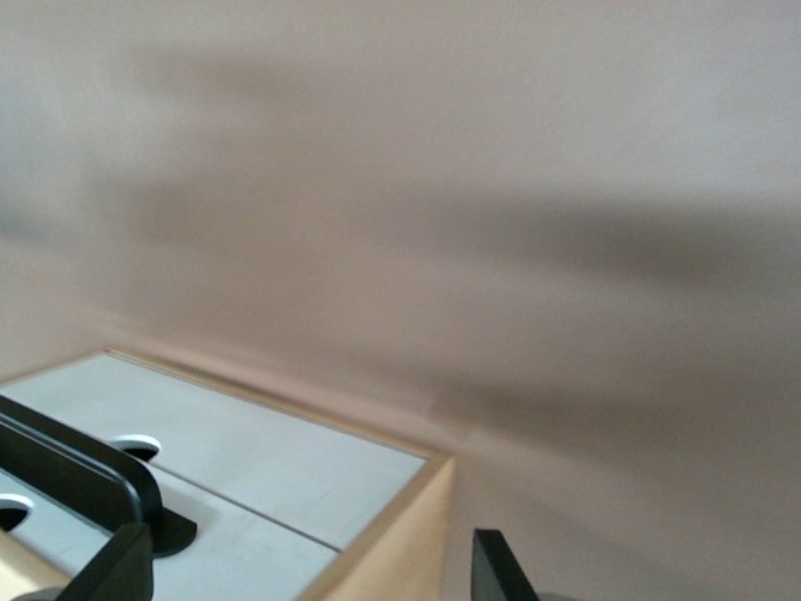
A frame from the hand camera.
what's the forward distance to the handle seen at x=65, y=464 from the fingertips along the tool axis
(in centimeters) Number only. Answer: 13.1
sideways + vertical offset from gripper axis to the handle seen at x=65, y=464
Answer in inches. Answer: 5.7 left, 0.9 down
